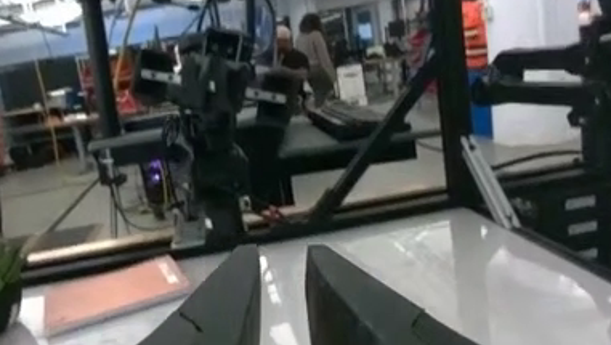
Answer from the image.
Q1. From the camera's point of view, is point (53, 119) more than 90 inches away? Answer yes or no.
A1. Yes.

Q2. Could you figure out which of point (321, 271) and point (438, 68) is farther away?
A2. The more distant is point (438, 68).

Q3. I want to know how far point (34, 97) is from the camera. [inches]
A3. Close to 177.1 inches.

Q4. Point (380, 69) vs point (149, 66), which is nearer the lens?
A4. Pretty sure it's point (149, 66).

